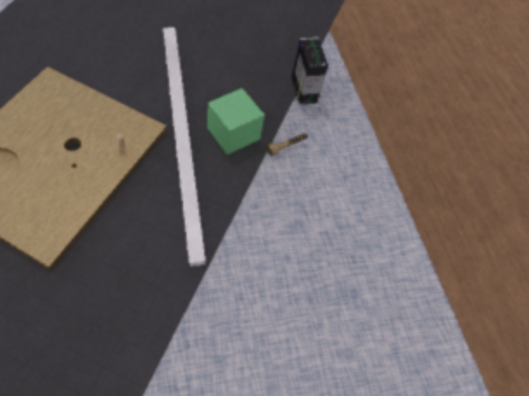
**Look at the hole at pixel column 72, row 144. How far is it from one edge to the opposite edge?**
~0.6 inches

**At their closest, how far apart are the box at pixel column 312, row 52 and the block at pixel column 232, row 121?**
~2.3 inches

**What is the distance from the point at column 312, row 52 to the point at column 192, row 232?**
~7.8 inches

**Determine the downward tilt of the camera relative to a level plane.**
~59 deg

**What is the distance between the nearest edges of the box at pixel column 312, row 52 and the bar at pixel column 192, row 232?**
~4.4 inches

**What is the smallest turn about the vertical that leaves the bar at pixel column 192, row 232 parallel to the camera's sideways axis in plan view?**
~79 deg

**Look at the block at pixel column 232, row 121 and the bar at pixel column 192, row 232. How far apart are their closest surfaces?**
~0.7 inches

